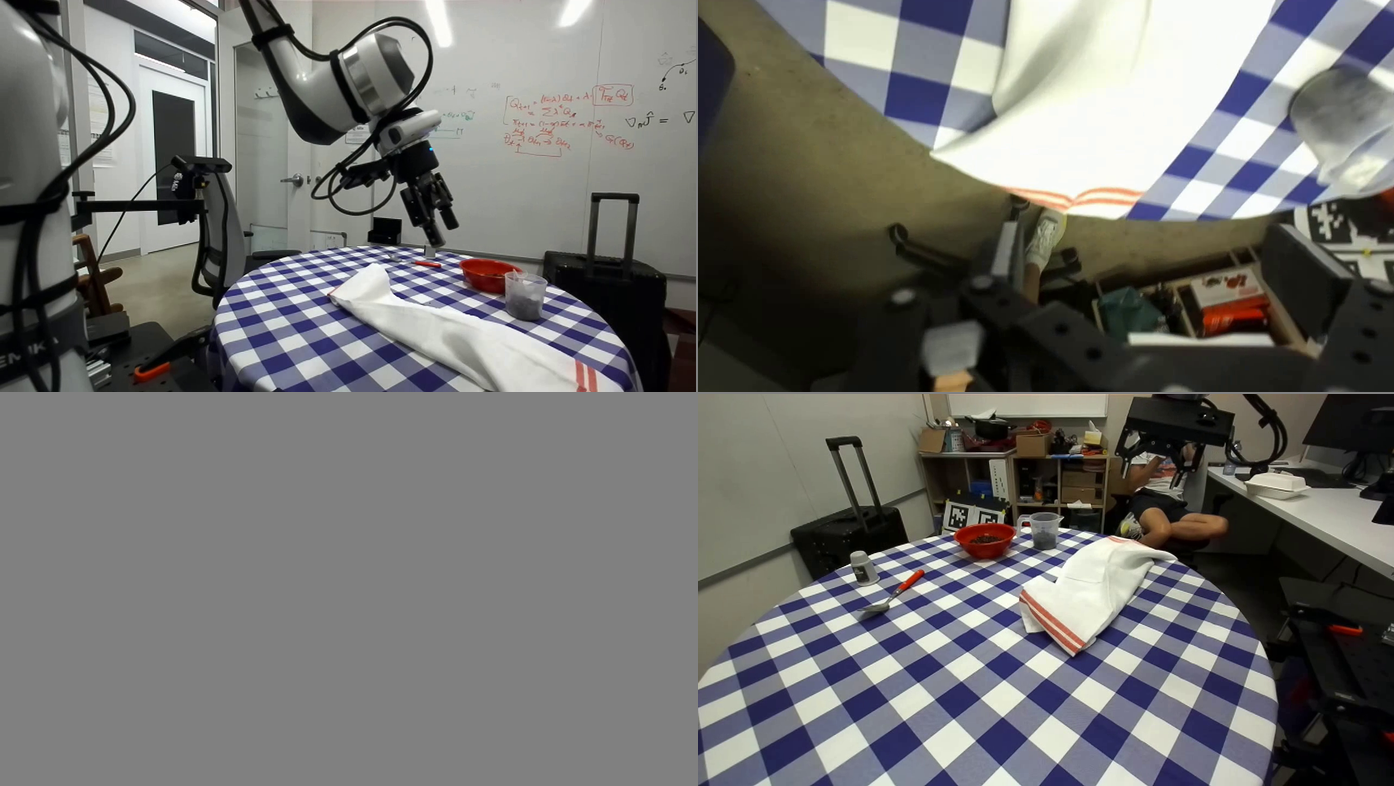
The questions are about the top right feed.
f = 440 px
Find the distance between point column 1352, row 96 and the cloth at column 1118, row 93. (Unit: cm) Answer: 19.0 centimetres
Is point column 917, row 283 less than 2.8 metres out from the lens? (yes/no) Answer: yes
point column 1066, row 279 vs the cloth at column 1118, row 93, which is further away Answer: point column 1066, row 279
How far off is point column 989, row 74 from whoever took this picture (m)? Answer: 0.349 metres
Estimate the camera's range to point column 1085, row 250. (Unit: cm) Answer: 165.1 centimetres
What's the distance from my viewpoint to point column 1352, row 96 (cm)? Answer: 34.9 centimetres
